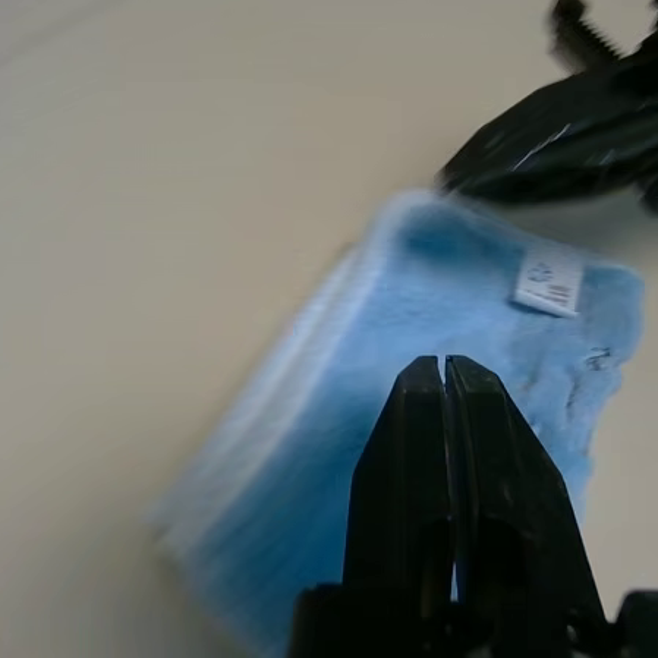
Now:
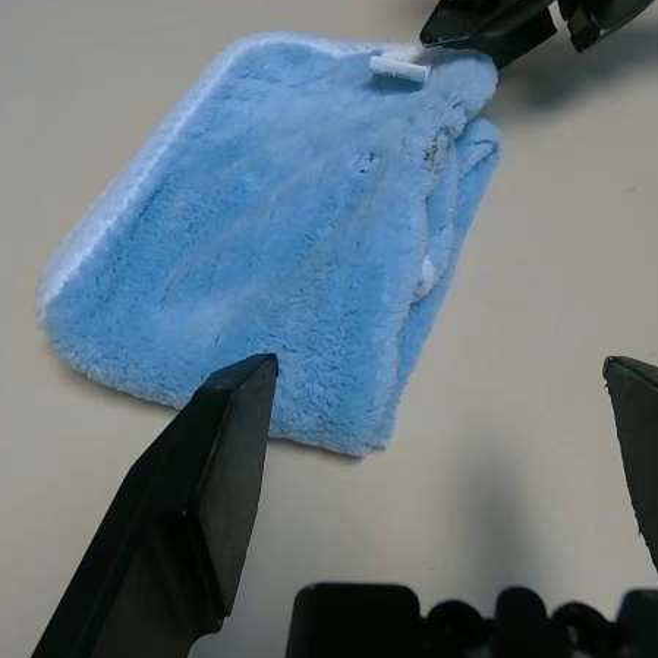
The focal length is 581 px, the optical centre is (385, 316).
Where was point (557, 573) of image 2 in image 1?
out of view
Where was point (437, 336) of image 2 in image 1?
hidden
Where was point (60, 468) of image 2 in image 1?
out of view
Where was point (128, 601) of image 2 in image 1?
on the gripper
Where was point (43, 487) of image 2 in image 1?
out of view
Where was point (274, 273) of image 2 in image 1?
hidden
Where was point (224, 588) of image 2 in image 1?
on the gripper
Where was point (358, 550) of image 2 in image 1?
out of view
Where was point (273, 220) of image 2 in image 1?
hidden
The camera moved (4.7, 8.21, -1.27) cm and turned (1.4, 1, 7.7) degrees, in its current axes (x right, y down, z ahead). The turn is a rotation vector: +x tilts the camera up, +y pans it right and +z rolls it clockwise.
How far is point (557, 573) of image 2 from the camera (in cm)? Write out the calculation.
In image 1: out of view, so can't triangulate
Estimated depth ≈ 15.0 cm
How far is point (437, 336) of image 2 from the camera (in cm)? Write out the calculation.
In image 1: hidden, so can't triangulate
Estimated depth ≈ 19.3 cm
